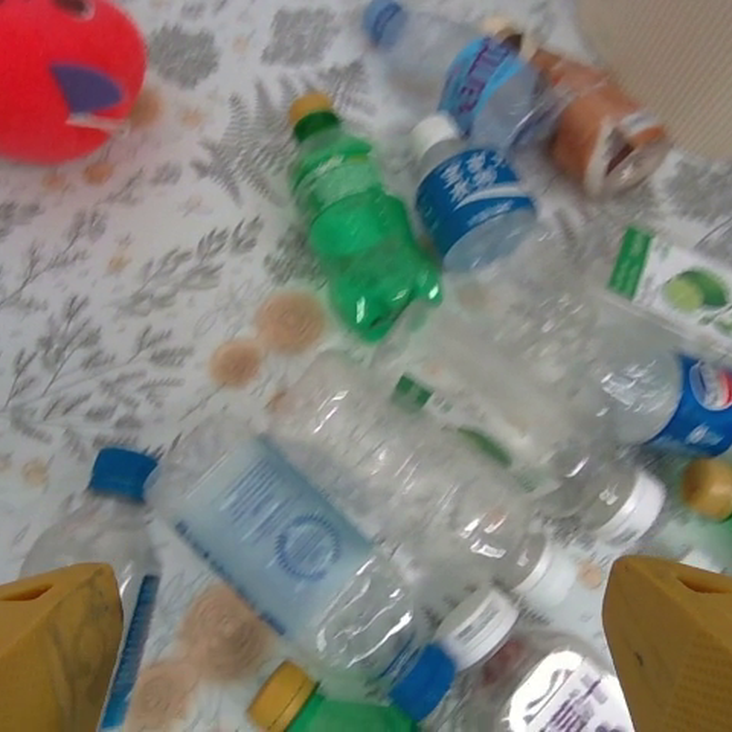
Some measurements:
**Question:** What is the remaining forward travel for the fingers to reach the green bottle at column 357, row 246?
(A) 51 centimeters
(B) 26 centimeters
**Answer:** (B) 26 centimeters

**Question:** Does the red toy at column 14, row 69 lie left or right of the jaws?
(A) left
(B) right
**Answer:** (A) left

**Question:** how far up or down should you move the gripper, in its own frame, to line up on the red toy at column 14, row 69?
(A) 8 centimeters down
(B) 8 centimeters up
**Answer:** (B) 8 centimeters up

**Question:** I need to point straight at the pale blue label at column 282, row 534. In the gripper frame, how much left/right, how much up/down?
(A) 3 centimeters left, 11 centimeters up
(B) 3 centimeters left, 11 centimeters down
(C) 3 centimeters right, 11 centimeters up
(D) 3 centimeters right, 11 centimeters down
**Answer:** (B) 3 centimeters left, 11 centimeters down

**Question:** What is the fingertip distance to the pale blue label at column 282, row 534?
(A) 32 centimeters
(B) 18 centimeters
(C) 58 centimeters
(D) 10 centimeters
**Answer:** (B) 18 centimeters

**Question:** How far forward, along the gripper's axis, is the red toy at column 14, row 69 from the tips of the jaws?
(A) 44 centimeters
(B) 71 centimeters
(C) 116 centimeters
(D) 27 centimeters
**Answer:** (D) 27 centimeters

